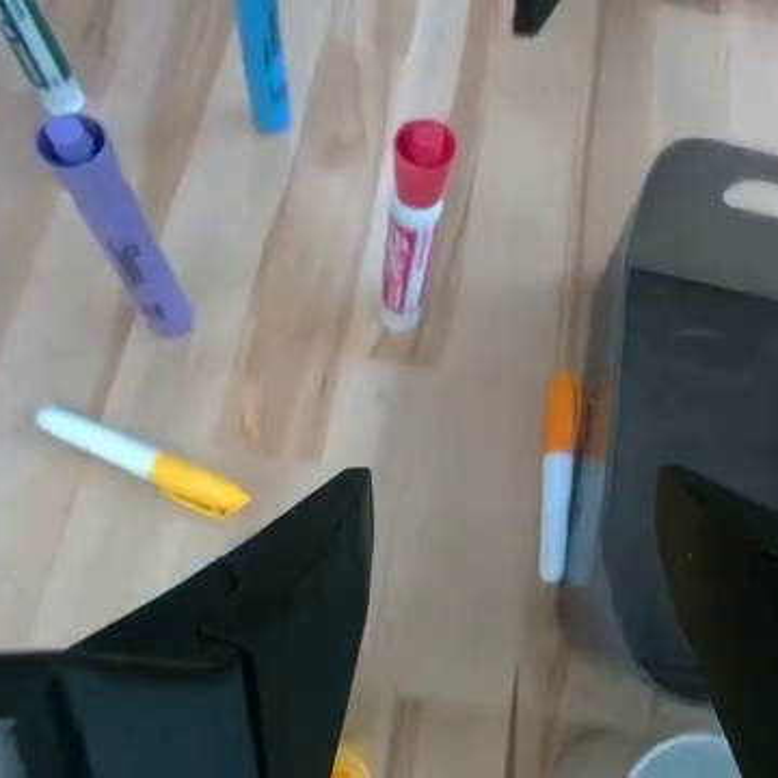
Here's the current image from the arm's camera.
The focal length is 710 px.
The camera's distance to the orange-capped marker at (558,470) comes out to 28.7 cm.
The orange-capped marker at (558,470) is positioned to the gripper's right.
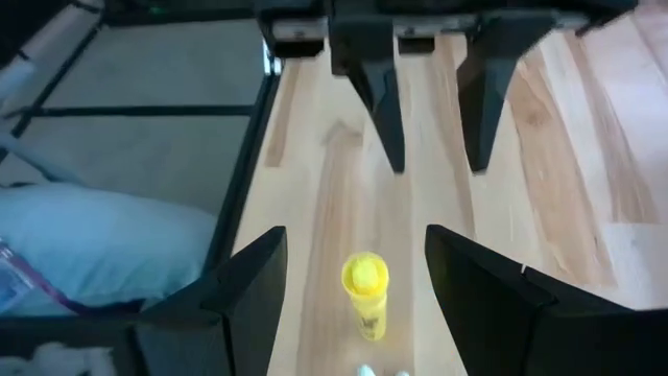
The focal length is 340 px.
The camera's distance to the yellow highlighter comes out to 12.9 cm.
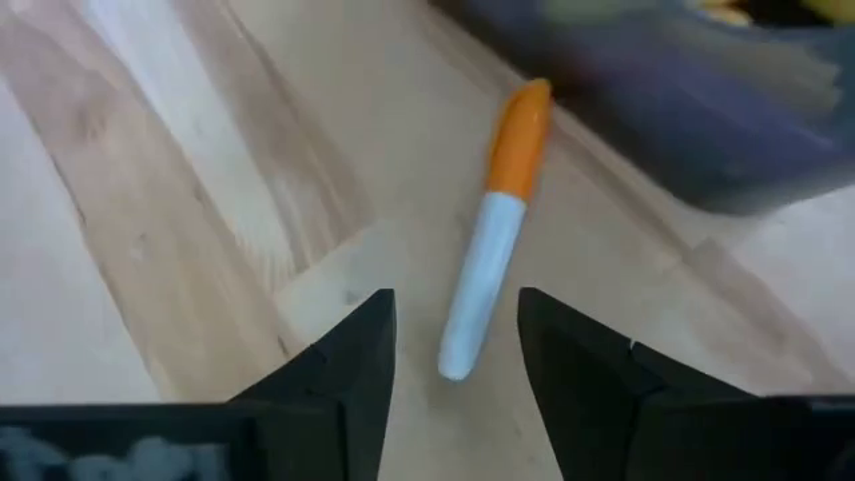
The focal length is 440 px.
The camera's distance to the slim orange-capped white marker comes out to 11.6 cm.
